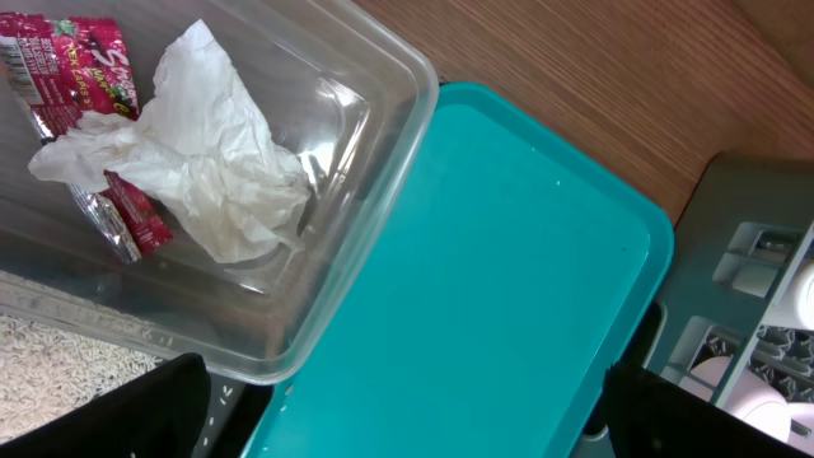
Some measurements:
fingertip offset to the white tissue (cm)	12 to the left; 1 up; 16 forward
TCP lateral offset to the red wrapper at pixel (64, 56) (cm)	18 to the left
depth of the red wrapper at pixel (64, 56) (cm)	22
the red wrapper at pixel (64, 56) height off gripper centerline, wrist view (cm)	6 up
